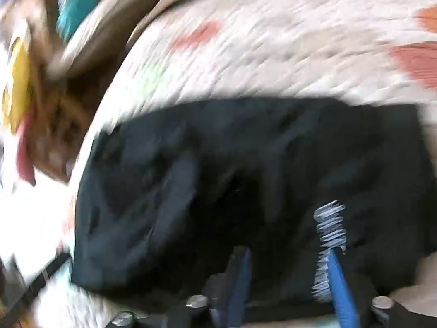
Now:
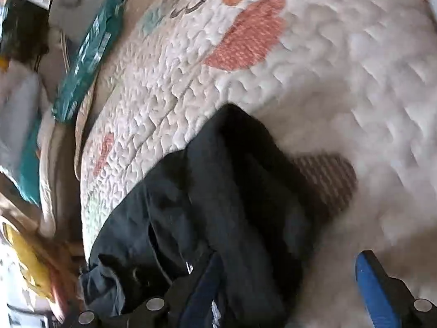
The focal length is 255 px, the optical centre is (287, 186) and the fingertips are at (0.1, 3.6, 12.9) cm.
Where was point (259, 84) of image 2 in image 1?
[431, 107]
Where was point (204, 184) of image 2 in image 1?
[396, 152]
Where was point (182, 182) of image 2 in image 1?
[373, 136]
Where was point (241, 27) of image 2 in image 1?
[428, 51]
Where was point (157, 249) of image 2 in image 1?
[287, 168]
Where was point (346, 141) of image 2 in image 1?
out of view
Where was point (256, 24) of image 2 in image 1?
out of view
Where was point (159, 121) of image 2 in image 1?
[305, 55]
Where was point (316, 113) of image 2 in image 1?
out of view
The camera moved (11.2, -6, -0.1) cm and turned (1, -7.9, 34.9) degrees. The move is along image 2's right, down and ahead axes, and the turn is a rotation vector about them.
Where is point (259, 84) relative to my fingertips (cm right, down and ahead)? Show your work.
Match in image 1: (431, 107)
Lens distortion: too large to triangulate
Depth by eye ≈ 17.9 cm
Right of the camera ≈ -2.1 cm
Down from the camera ≈ -7.6 cm
Offset = (right, down, depth) − fingertips = (-2.1, -7.6, 17.9) − (0.1, 3.6, 12.9) = (-2.2, -11.2, 5.0) cm
Between the fingers? no
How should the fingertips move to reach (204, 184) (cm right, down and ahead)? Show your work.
Match in image 1: (396, 152)
Lens distortion: small
Without the rotation = (396, 152) rotated by (-1, 7.9, -34.9) degrees = (396, 84)
Disparity in x = 396 − 204 = 192 px
Pixels from centre = 396 − 287 = 109 px
Depth = (focal length × move right − pixels from centre × move ahead) ÷ disparity = (255 × 11.2 − 109 × (-0.1)) ÷ 192 = (2856 − (-10.9)) ÷ 192 = 2866.9 ÷ 192 = 14.9 cm
Right of the camera ≈ -5.0 cm
Down from the camera ≈ -0.2 cm
Offset = (right, down, depth) − fingertips = (-5.0, -0.2, 14.9) − (0.1, 3.6, 12.9) = (-5.1, -3.8, 2.0) cm
Between the fingers? no
